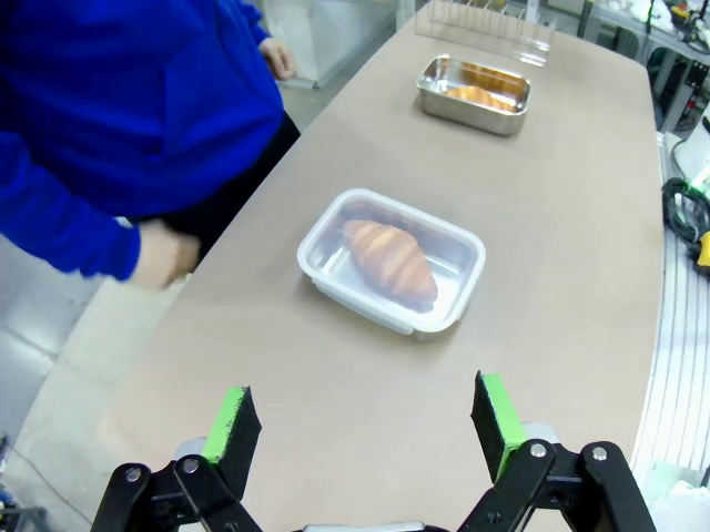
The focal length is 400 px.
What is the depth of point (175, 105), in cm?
43.3
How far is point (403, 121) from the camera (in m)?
0.633
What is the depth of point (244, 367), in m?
0.443
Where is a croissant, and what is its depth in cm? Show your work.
Position in the image: (389, 258)
Opposite edges: (364, 278), (421, 250)
Span in pixels = √((421 − 364)² + (278 − 250)²) = 64 px
Physical span ≈ 7.6 cm
Distance = focal length × physical span / span in pixels = 400 × 7.6 / 64 = 47.5 cm
